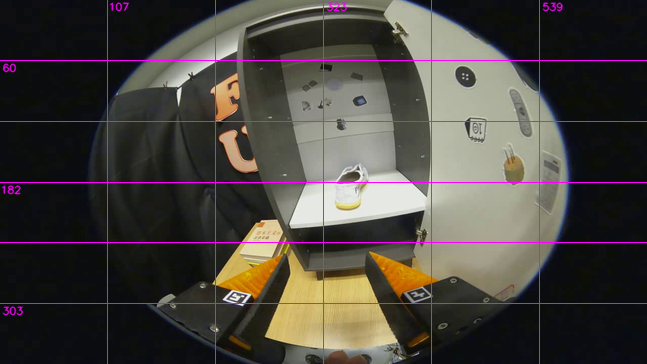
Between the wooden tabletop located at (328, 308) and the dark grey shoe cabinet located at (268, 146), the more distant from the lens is the wooden tabletop.
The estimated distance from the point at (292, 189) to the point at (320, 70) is 47.2 centimeters.
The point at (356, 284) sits 46.0 centimeters from the camera.
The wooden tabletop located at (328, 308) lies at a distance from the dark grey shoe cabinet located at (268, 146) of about 54.6 centimeters.
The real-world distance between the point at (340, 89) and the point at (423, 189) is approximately 45.0 centimeters.
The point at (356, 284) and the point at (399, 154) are 52.2 centimeters apart.
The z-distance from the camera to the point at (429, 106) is 23.6 centimeters.
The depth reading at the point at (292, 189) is 45.3 centimeters.
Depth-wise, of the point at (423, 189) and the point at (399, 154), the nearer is the point at (423, 189).
